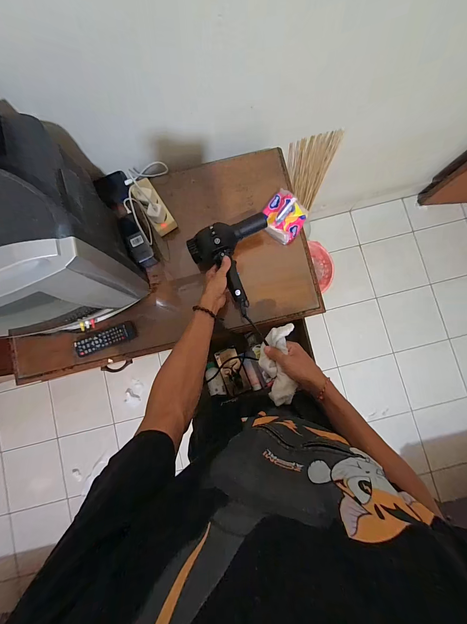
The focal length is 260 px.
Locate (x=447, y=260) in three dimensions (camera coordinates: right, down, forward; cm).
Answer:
(119.9, -28.6, 145.1)

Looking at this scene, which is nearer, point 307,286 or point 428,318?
point 307,286

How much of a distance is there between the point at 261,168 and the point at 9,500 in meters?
2.036

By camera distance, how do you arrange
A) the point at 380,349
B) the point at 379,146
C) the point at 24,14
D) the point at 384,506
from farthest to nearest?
the point at 380,349 → the point at 379,146 → the point at 24,14 → the point at 384,506

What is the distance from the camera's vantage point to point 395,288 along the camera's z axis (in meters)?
1.554

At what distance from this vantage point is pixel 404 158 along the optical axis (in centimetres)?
123.9

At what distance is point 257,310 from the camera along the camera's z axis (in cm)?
68.4

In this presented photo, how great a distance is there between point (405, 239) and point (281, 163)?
1129mm

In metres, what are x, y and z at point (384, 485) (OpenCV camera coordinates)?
(0.153, 0.175, 0.261)

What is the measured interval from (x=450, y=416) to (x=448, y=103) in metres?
1.502

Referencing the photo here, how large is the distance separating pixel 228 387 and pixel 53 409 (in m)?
1.247

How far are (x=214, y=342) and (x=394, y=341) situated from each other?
1.413 metres

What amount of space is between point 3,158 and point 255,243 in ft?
1.776

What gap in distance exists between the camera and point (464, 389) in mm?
1348

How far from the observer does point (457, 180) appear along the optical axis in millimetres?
1271

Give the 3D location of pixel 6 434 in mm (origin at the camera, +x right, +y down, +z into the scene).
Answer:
(-1261, 680, 1439)

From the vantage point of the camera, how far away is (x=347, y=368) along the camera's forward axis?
1428 millimetres

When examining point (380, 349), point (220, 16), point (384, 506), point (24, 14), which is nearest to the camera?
point (384, 506)

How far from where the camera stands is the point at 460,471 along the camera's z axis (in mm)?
1382

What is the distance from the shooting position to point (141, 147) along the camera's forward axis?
746 mm

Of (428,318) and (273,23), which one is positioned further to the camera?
(428,318)

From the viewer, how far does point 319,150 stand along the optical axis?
2.873 feet

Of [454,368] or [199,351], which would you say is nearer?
[199,351]
